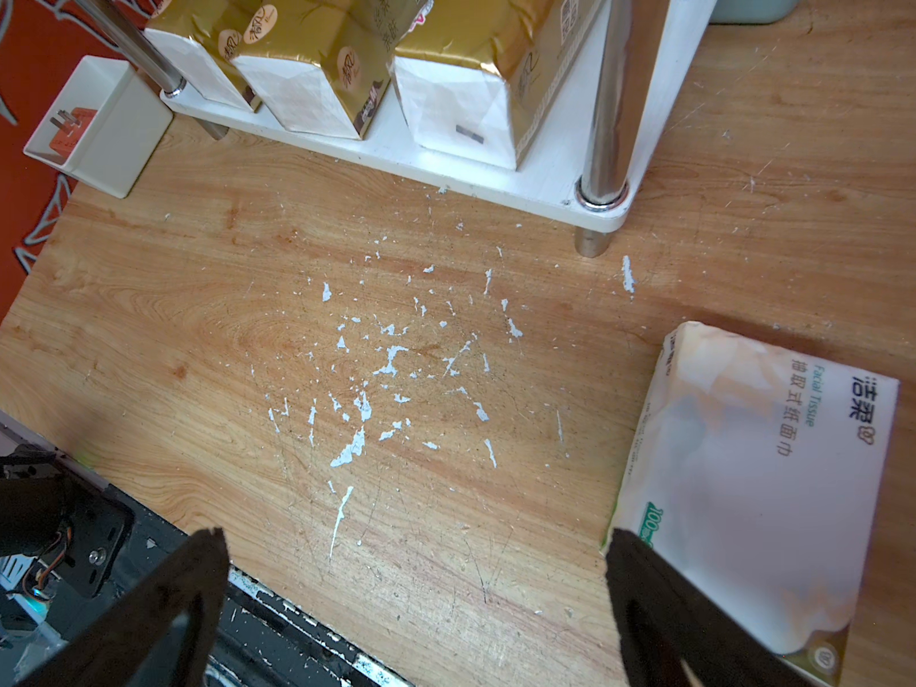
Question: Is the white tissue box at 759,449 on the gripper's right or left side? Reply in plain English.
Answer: To line up with the white tissue box at 759,449, the gripper must shift right.

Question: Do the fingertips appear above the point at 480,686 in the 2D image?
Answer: Yes.

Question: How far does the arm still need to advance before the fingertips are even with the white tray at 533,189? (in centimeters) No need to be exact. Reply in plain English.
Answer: The approach-axis offset between the TCP and the white tray at 533,189 is 21 cm.

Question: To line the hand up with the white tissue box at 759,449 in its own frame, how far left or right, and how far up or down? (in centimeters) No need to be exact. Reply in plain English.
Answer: Aligning the claw with the white tissue box at 759,449 in the gripper frame takes 16 cm to the right and 4 cm down.

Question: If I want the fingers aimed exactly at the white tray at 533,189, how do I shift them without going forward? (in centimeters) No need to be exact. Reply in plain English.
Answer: Lining up the fingers on the white tray at 533,189 means moving them 7 cm to the right and 5 cm up.

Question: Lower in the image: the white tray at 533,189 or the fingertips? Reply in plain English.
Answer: The fingertips are lower in the image.

